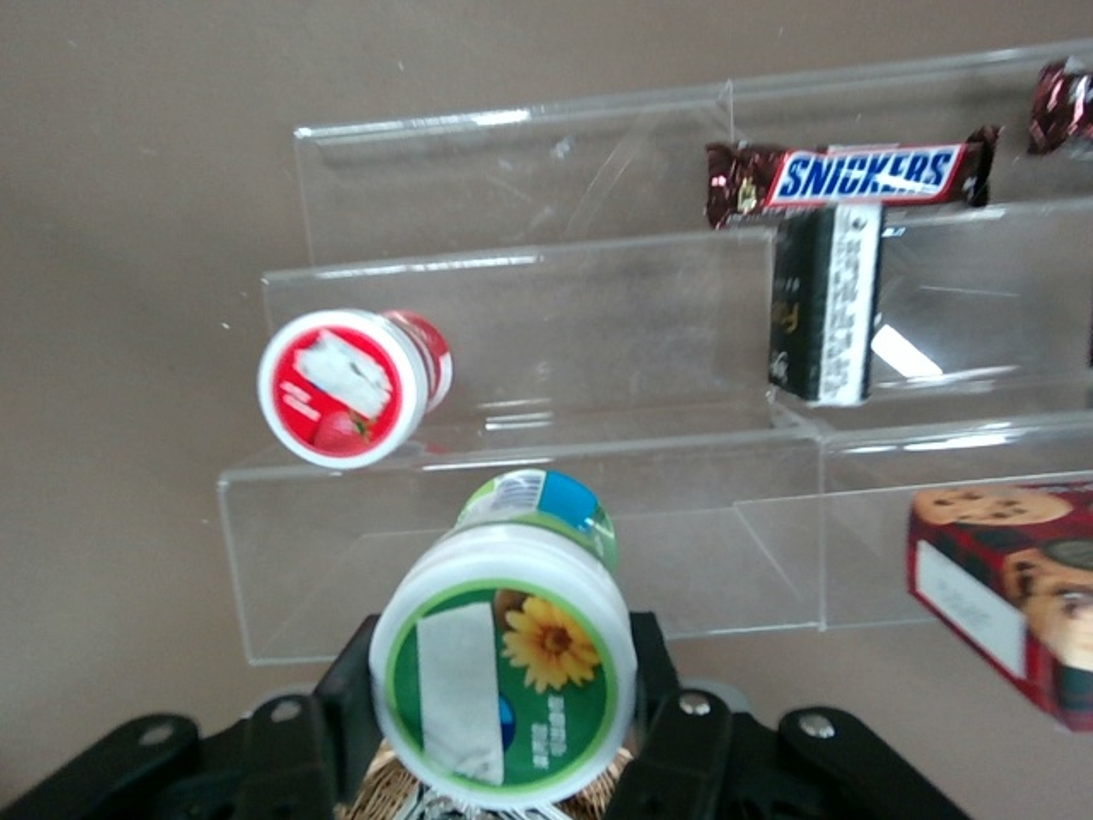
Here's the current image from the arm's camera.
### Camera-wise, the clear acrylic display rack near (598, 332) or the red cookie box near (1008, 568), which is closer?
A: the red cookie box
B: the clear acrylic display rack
A

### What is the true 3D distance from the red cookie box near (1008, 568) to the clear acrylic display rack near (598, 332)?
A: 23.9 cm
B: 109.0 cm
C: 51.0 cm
A

